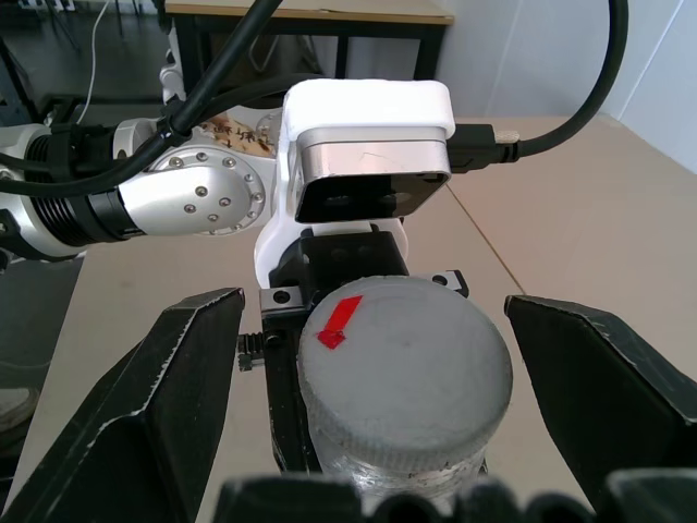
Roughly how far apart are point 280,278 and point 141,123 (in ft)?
0.391

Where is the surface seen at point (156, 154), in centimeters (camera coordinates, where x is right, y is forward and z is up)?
(-6.5, 14.9, 3.7)

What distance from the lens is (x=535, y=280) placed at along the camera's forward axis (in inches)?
17.31

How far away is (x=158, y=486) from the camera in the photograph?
62 mm

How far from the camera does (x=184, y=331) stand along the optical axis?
0.232 feet

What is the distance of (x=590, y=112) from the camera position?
13.1 cm

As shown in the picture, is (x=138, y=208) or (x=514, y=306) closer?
(x=514, y=306)

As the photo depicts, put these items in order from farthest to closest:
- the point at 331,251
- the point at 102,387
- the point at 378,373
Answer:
the point at 331,251 > the point at 378,373 > the point at 102,387

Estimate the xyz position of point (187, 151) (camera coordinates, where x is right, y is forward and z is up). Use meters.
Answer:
(-0.072, 0.199, 0.051)

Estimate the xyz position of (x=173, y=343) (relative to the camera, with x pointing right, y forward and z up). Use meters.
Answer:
(-0.027, 0.068, -0.013)

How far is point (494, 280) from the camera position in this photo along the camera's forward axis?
432 millimetres

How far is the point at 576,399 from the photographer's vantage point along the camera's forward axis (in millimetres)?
76

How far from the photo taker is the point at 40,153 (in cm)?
20.9

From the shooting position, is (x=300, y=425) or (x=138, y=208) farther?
(x=138, y=208)

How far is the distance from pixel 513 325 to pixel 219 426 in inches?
2.62

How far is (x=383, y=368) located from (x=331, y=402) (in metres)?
0.013

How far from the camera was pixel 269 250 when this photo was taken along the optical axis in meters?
0.169

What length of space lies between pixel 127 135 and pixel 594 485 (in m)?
0.220

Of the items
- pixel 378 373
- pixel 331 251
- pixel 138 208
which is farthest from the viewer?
pixel 138 208

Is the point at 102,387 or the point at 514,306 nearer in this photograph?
the point at 102,387

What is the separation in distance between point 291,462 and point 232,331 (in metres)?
0.037

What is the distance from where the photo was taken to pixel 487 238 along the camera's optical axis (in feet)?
1.597

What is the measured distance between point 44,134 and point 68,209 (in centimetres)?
4.0
